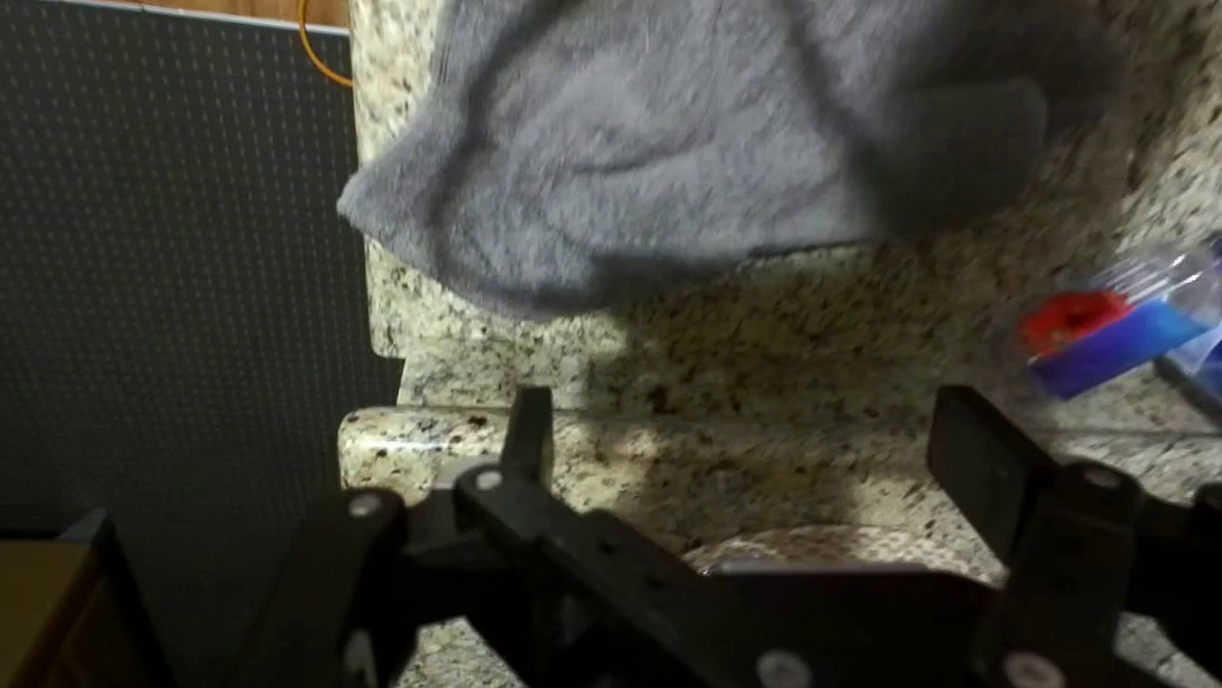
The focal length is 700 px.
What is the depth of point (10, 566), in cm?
166.8
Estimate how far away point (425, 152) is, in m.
0.41
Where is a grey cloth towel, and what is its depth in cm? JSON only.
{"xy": [651, 139], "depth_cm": 42.2}
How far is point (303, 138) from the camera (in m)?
1.27
